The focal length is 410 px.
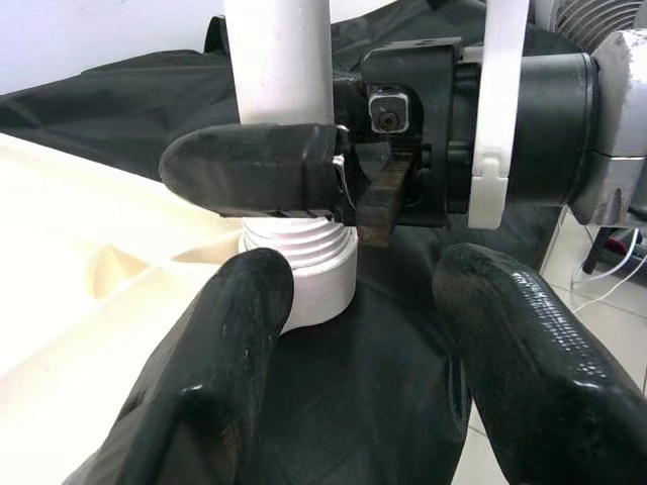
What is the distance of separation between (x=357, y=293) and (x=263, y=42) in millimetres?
139

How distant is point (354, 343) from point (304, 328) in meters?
0.026

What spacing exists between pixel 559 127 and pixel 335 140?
0.201ft

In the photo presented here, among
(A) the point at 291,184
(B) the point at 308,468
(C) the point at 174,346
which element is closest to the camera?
(C) the point at 174,346

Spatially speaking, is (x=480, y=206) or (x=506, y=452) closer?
(x=506, y=452)

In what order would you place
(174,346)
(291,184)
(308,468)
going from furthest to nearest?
1. (308,468)
2. (291,184)
3. (174,346)

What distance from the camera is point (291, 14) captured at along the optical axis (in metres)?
0.117

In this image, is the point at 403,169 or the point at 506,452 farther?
the point at 403,169

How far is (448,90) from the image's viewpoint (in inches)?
4.32

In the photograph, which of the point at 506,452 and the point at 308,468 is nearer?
the point at 506,452

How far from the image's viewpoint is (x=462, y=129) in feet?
0.372

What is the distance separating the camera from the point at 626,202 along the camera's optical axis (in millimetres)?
110

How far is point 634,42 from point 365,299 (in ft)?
0.504

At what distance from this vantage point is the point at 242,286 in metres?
0.075

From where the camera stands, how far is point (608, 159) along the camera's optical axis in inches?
4.16

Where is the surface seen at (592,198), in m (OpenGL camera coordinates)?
(0.076, 0.013, -0.114)

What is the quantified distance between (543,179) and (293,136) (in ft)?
0.242

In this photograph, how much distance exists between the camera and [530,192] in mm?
123

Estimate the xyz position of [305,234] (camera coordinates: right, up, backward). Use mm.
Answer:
(-8, 3, -166)

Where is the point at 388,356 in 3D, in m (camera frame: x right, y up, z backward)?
(0.030, -0.053, -0.190)

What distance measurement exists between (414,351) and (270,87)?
135mm

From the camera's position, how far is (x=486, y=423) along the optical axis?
0.070 meters

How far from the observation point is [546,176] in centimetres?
11.7
